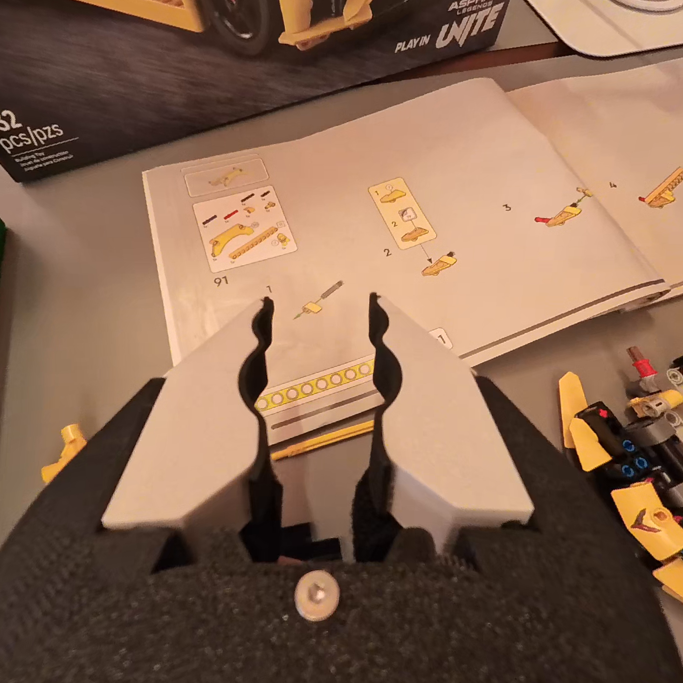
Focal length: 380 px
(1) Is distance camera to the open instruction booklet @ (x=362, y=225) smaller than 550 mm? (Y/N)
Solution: Y.
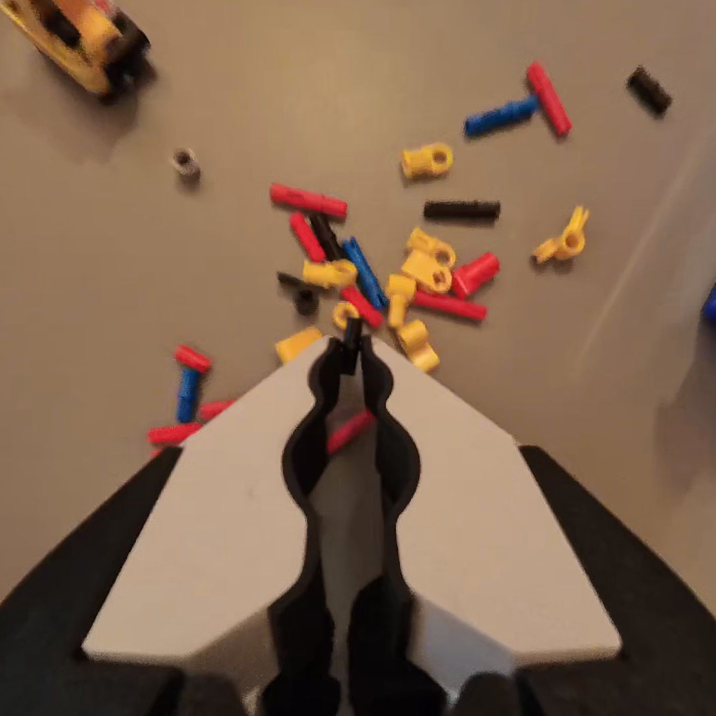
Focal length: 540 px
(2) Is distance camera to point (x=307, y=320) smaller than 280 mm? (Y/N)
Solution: Y.
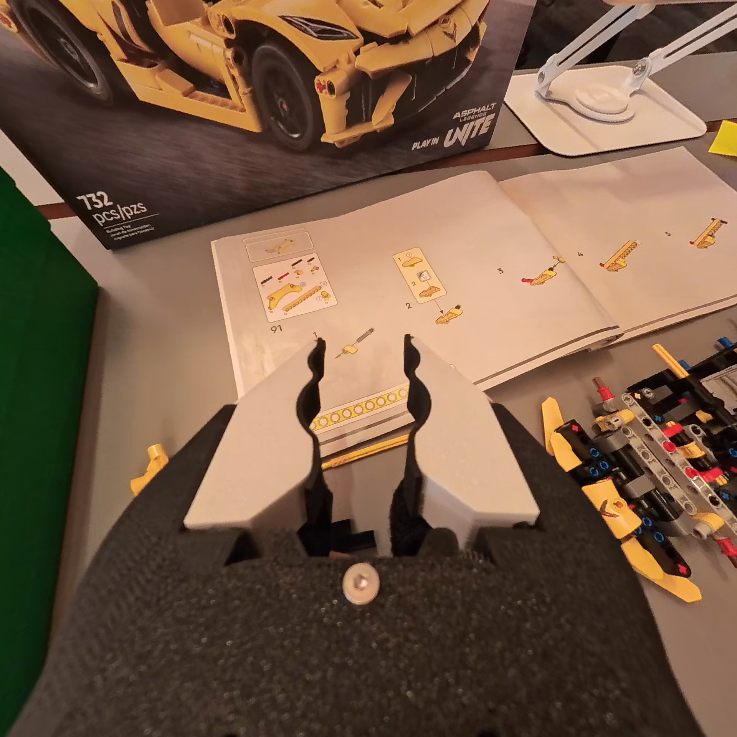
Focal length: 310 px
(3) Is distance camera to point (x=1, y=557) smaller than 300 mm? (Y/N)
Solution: Y.
